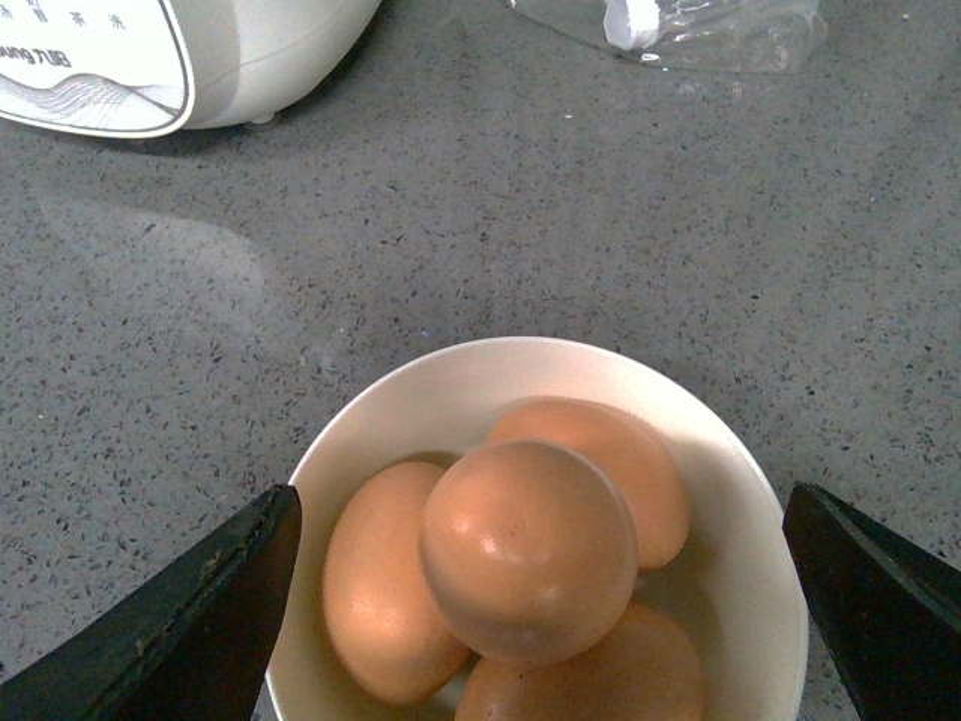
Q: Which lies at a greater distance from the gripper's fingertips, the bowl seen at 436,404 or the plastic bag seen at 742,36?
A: the plastic bag
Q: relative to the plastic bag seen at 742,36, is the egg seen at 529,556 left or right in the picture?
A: left
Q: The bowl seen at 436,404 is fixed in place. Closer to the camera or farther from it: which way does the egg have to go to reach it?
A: farther
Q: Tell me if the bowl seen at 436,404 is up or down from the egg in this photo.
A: up
